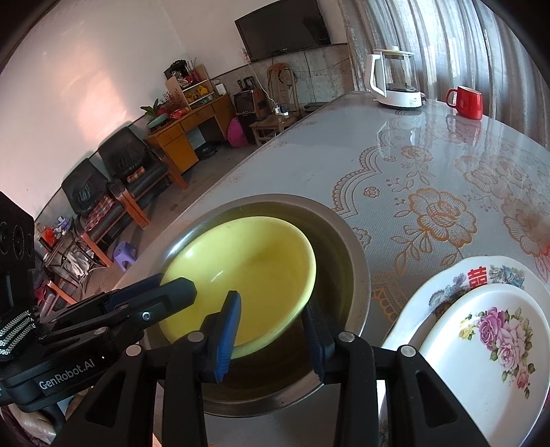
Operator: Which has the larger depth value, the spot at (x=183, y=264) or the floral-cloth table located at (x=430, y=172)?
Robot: The floral-cloth table located at (x=430, y=172) is further away.
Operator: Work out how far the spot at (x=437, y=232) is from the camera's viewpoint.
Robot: About 0.165 m.
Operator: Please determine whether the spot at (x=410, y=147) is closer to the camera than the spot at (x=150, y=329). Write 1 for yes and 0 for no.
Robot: 0
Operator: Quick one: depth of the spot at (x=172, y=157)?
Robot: Its depth is about 2.166 m.
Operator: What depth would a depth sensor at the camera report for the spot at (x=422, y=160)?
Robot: I'd estimate 0.241 m.
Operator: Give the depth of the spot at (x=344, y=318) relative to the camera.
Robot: The depth is 0.102 m.
